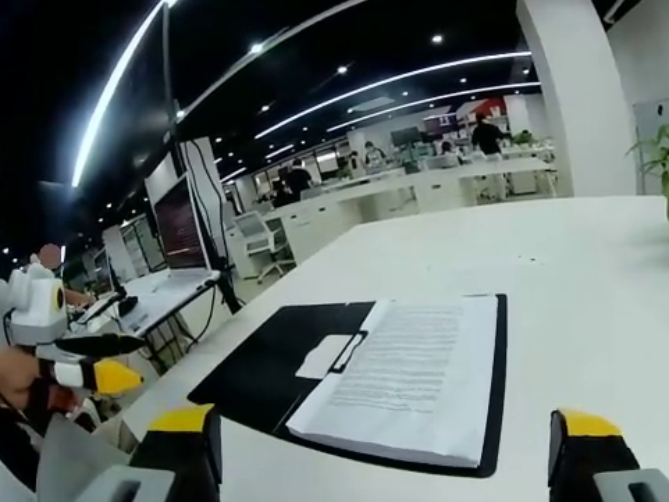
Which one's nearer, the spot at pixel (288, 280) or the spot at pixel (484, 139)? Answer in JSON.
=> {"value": "spot at pixel (288, 280)"}
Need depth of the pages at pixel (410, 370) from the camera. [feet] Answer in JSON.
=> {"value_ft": 1.1}
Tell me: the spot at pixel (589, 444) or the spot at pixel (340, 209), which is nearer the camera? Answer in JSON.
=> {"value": "spot at pixel (589, 444)"}
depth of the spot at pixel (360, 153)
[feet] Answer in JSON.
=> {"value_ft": 19.8}
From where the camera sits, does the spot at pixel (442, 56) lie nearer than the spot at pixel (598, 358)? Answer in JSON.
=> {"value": false}
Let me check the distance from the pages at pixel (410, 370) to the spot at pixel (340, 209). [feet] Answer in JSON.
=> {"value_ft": 8.4}
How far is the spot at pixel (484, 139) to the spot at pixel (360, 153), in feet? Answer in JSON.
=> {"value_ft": 9.2}
